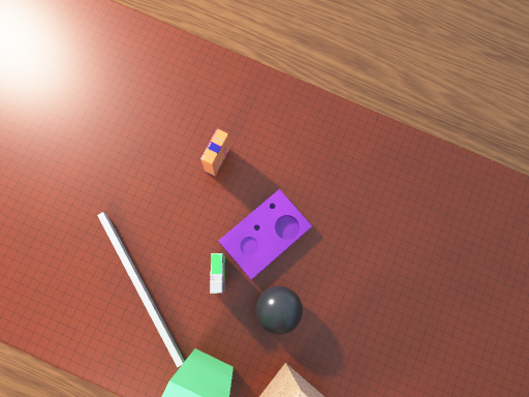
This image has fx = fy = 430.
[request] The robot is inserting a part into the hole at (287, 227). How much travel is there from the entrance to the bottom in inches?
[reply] 0.4
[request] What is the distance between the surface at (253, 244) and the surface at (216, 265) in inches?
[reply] 3.3
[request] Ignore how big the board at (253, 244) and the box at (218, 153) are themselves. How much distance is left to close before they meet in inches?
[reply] 3.3
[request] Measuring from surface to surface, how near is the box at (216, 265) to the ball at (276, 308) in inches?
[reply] 2.0
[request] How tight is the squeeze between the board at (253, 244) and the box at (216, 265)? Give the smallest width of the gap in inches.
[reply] 0.3
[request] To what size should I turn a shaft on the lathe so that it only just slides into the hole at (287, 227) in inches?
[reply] 1.5
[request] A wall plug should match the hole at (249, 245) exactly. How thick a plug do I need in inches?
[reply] 1.1
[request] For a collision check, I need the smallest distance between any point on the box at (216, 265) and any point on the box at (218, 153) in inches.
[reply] 5.0
